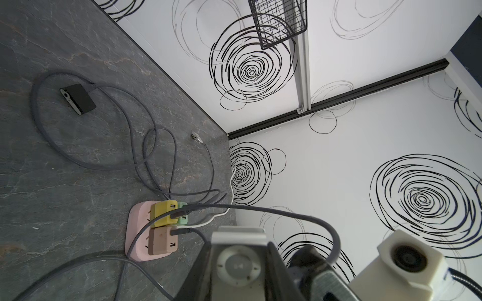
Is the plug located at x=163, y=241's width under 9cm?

yes

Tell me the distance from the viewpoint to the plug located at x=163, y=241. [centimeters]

29.1cm

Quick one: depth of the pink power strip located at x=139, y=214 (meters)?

0.305m

